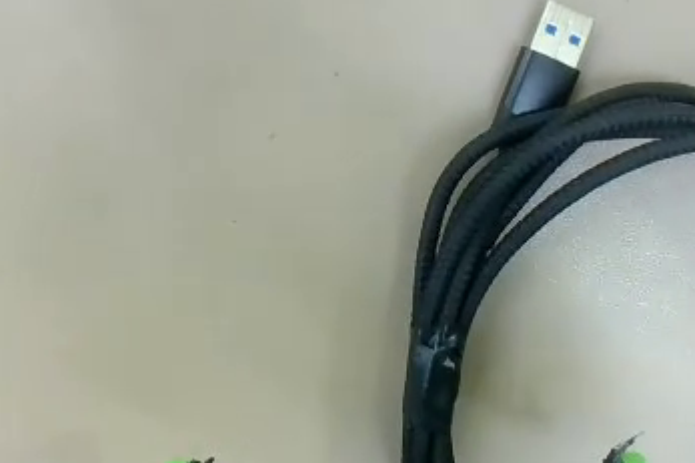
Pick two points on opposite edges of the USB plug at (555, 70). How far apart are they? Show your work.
Actual span ≈ 1.4 cm
Edges: (517, 58), (576, 78)
Apparent span = √((576 − 517)² + (78 − 58)²) = 62 px
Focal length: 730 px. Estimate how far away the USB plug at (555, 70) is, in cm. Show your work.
Depth = focal length × actual span ÷ apparent span = 730 × 1.4 ÷ 62 = 16.5 cm
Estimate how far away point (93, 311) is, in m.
0.175
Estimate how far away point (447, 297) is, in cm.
15.7
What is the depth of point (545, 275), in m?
0.171
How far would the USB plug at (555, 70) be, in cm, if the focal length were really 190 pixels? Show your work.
Depth = focal length × actual span ÷ apparent span = 190 × 1.4 ÷ 62 = 4.3 cm
